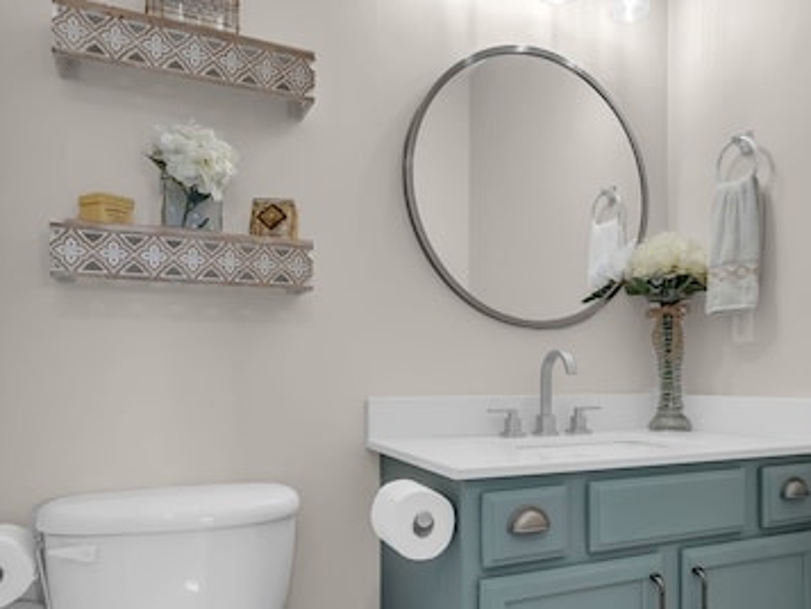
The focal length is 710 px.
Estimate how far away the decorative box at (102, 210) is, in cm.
144.4
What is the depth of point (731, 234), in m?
1.891
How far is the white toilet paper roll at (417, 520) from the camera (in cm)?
136.7
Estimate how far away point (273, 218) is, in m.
1.605
